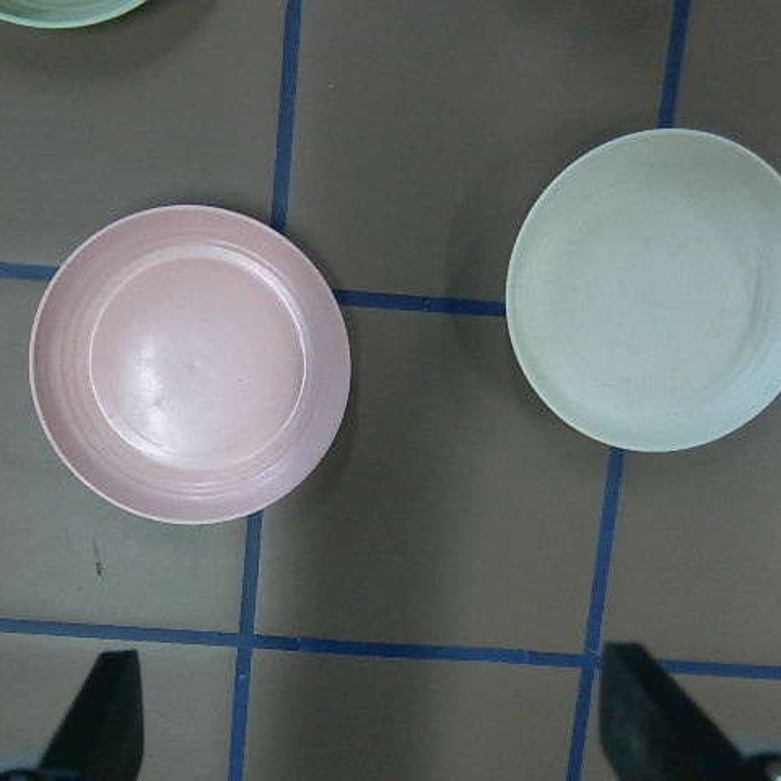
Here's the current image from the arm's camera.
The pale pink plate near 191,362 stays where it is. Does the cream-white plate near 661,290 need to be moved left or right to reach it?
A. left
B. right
A

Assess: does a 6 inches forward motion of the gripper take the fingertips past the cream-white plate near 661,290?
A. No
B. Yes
A

